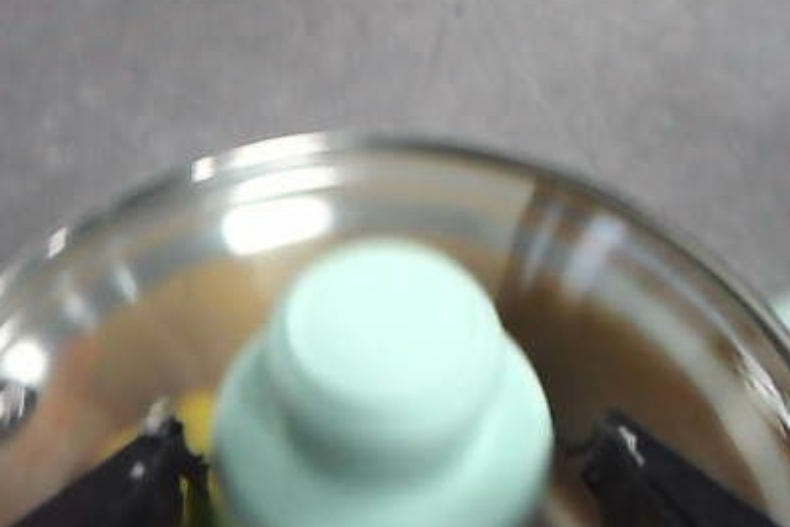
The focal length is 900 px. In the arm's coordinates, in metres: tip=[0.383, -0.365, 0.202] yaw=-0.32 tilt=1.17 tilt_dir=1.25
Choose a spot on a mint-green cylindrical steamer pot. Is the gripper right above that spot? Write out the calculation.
Mint-green cylindrical steamer pot: at (134, 306)
Going straight down, the gripper lands at: (399, 446)
Error right in the image ≈ -0.051 m
Error up in the image ≈ 0.050 m
Image right, in the arm's axes = (cos(yaw), sin(yaw)) = (cos(-0.32), sin(-0.32)) = (0.949, -0.315)
Image up, in the arm's axes = (-sin(yaw), cos(yaw)) = (0.315, 0.949)
Move = error right * image right + error up * image up = -0.051 * (0.949, -0.315) + 0.050 * (0.315, 0.949) = (-0.033, 0.064) m
New position = tip + move = (0.383, -0.365) + (-0.033, 0.064) = (0.350, -0.301) m
Distance to move = sqrt((-0.033)^2 + 0.064^2) = 0.072 m
Lined up (within 0.02 m)? 0.072 >= 0.02, so no
